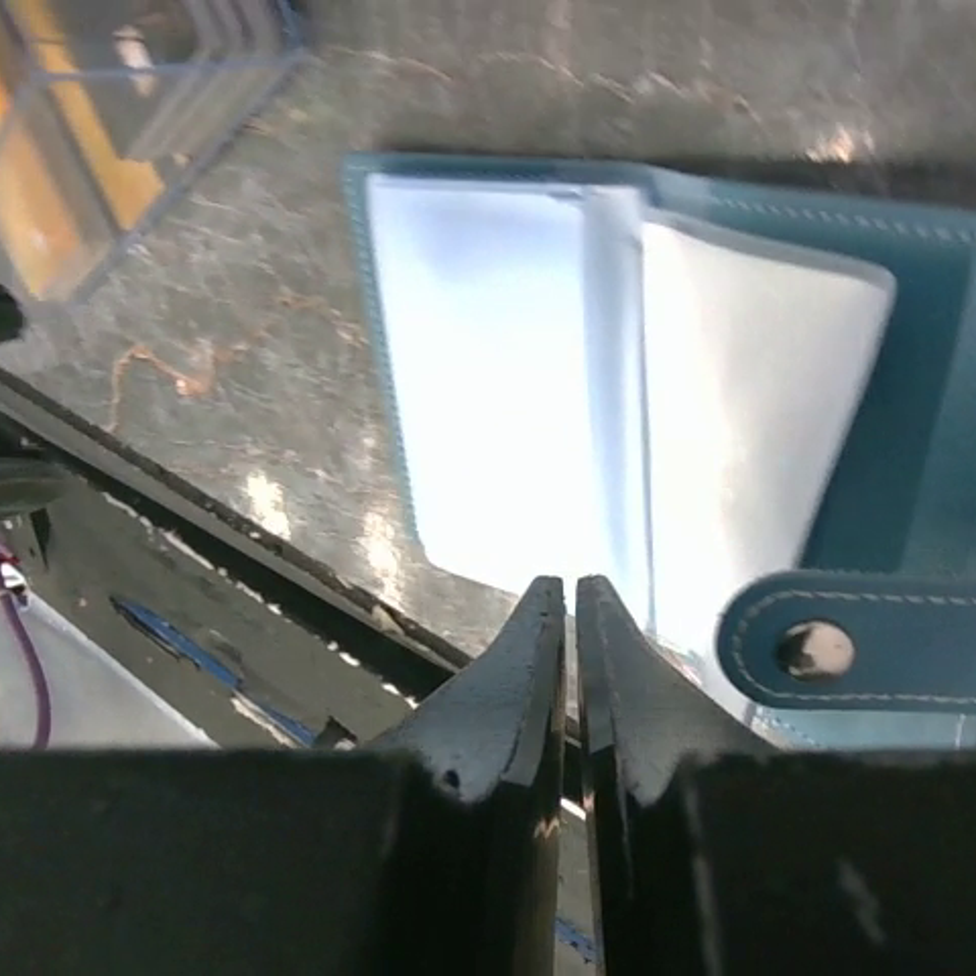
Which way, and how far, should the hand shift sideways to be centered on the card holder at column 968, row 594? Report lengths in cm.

5.5 cm right

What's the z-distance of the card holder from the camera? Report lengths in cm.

12.1 cm

